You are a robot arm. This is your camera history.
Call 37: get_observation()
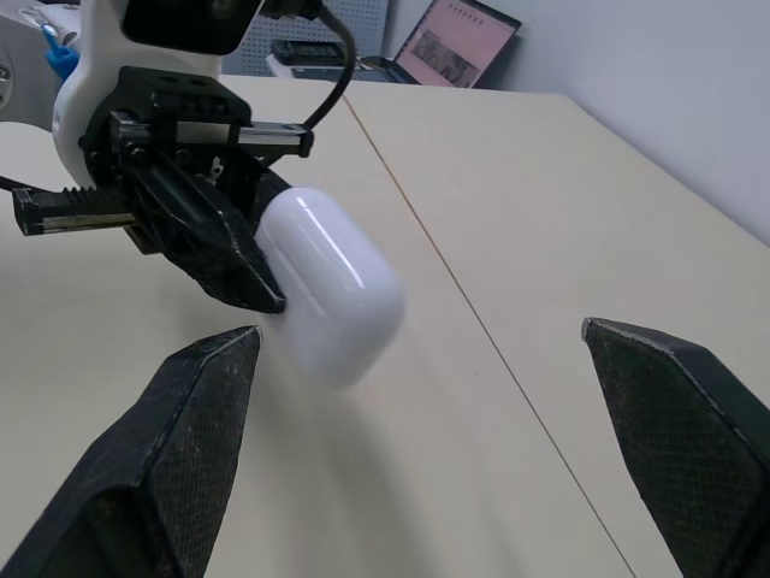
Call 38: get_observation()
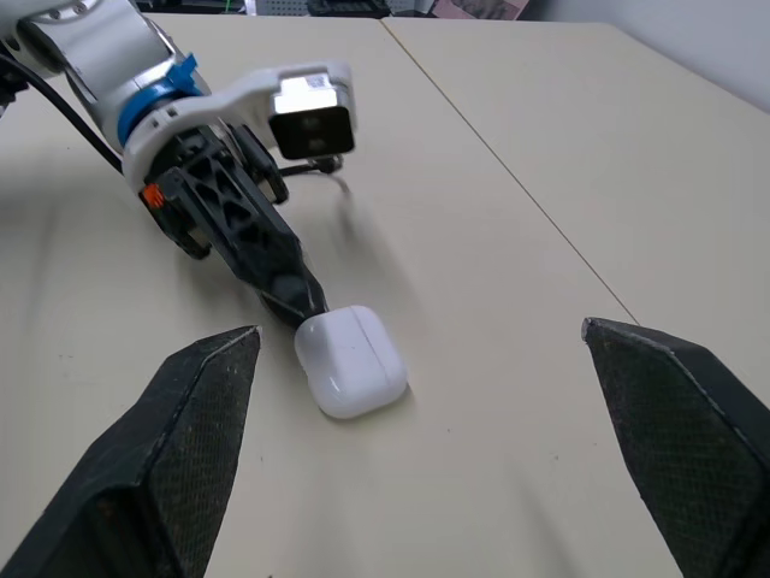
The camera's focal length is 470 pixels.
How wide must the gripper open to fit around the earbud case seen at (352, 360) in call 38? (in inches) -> 1.8
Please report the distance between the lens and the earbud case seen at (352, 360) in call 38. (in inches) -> 9.0
